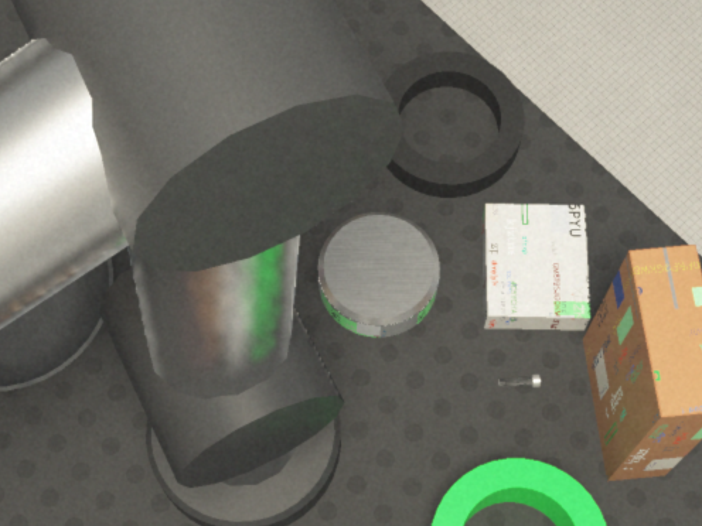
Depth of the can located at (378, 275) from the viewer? approx. 92.4 centimetres
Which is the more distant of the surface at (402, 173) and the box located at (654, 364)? the surface at (402, 173)
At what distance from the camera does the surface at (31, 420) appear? approx. 92.2 centimetres
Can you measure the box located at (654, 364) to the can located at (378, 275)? approx. 23.0 centimetres
